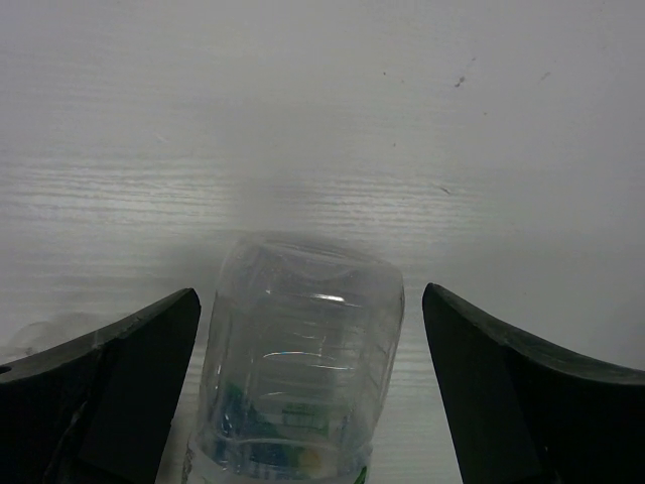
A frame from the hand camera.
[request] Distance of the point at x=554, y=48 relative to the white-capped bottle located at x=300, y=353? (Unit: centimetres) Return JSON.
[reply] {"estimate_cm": 18.9}
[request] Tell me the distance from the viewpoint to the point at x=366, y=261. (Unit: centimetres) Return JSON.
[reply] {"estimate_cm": 18.4}
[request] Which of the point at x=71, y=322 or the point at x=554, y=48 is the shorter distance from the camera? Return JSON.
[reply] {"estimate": "point at x=71, y=322"}
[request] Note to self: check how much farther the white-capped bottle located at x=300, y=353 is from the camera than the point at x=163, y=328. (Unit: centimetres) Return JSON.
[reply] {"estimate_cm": 5.5}
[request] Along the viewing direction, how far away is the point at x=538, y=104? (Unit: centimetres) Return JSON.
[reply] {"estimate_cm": 19.3}
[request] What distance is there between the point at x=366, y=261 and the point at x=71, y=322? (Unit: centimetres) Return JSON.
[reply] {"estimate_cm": 12.9}
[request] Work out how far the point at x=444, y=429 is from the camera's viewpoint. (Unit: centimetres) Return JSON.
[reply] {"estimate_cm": 19.9}
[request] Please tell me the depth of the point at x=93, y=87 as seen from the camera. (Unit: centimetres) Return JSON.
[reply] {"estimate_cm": 15.9}
